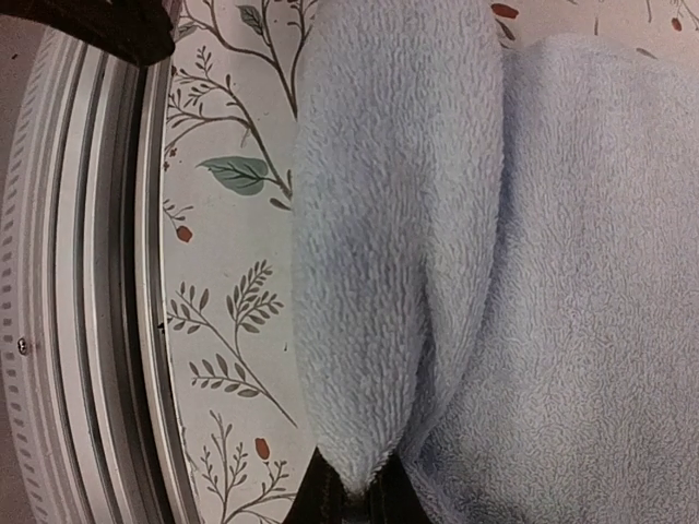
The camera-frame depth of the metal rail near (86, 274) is 15.1 centimeters.
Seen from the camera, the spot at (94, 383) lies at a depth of 14.4 centimeters.
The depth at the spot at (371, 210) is 8.2 centimeters.
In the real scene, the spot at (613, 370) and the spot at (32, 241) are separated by 28.5 centimeters, point to point.
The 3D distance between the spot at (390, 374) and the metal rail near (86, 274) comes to 15.8 centimeters.
